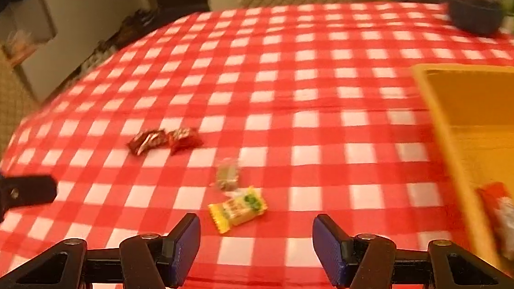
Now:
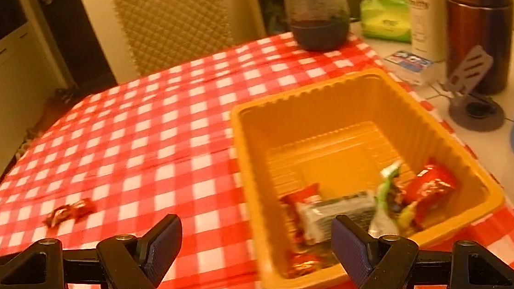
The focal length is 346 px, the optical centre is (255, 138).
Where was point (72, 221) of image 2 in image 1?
[166, 152]
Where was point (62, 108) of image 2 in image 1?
[142, 28]
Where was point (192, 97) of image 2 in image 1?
[332, 41]
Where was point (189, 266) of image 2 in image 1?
hidden
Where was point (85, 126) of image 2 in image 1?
[192, 44]
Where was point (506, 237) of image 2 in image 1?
out of view
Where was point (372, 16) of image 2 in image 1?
out of view
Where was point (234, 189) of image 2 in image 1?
[399, 163]
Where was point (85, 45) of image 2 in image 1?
out of view
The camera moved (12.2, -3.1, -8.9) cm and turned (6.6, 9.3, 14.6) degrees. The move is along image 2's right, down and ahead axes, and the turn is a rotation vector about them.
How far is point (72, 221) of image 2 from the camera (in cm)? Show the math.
Match in image 1: (166, 152)
Lens distortion: too large to triangulate
Depth ≈ 44.7 cm
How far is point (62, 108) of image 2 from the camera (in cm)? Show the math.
Match in image 1: (142, 28)
Lens distortion: too large to triangulate
Depth ≈ 274.8 cm
